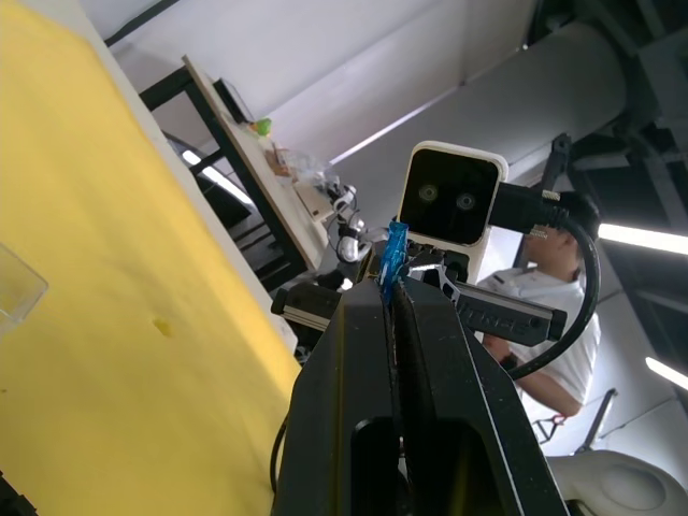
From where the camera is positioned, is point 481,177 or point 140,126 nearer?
point 481,177

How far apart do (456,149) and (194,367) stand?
26.9 cm

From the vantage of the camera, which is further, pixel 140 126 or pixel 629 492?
pixel 140 126

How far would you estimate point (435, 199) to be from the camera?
212 mm

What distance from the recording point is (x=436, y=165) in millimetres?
207

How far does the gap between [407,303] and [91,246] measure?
30.8cm

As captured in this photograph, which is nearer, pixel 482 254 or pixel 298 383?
pixel 298 383

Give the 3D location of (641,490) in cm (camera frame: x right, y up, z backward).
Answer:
(21.1, -16.5, -29.5)

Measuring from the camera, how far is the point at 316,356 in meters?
0.07

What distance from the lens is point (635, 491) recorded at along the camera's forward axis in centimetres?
29.6

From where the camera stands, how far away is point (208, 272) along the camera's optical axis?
51.8cm

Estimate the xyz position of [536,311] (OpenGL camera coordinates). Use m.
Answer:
(0.085, -0.024, -0.186)

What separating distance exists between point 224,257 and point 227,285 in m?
0.08

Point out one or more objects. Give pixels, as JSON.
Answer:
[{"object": "clear cover", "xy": [16, 294]}]

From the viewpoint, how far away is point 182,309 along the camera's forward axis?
1.281ft

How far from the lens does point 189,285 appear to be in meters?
0.44

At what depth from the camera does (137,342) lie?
29.3cm

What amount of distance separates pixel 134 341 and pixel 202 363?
83 millimetres
